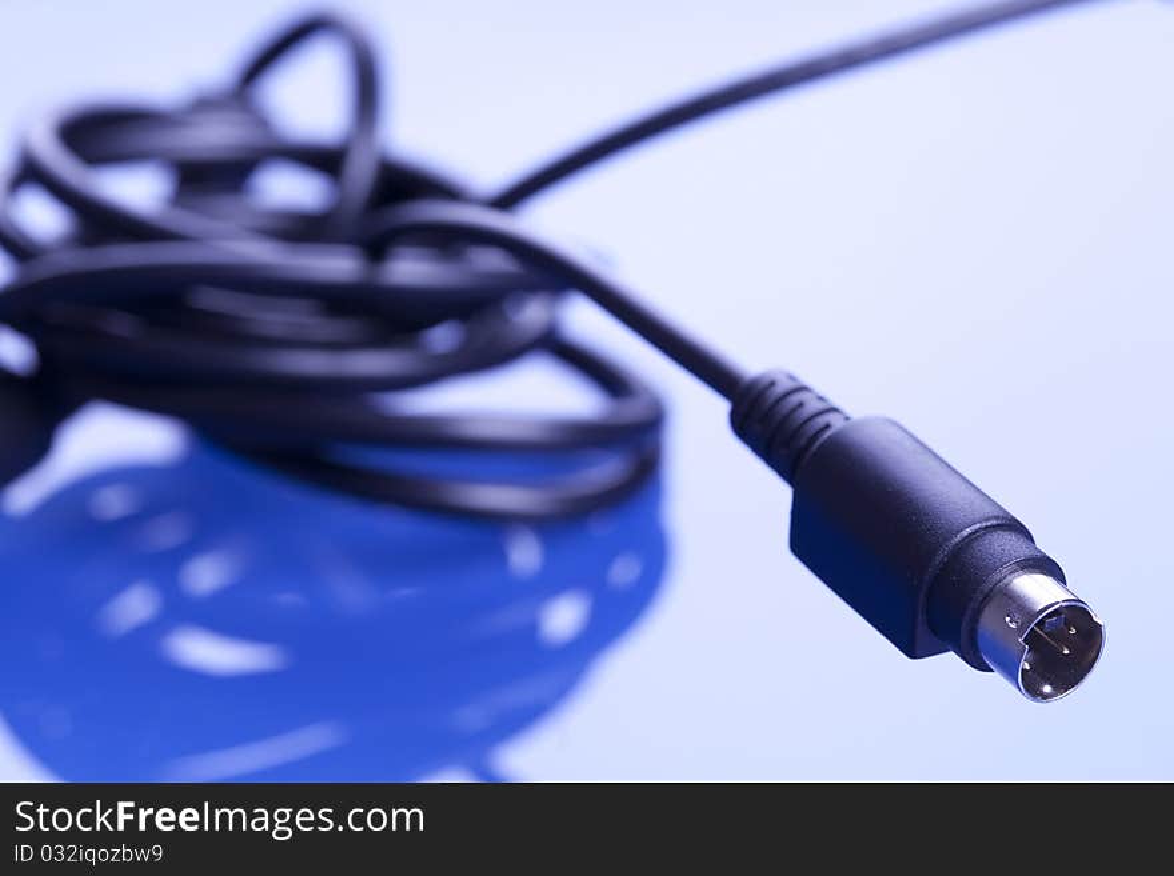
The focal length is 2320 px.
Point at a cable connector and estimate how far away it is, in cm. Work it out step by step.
Pixel: (918, 543)
Edge pixels: (737, 394), (1081, 679)
Apparent span = √((1081 − 737)² + (679 − 394)²) = 447 px
Actual span ≈ 3.8 cm
Depth = focal length × actual span / apparent span = 2320 × 3.8 / 447 = 19.7 cm
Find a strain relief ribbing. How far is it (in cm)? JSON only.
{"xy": [782, 420], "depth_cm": 22.0}
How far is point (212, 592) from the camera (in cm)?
27.7
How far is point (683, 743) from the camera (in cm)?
25.6
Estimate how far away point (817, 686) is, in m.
0.265
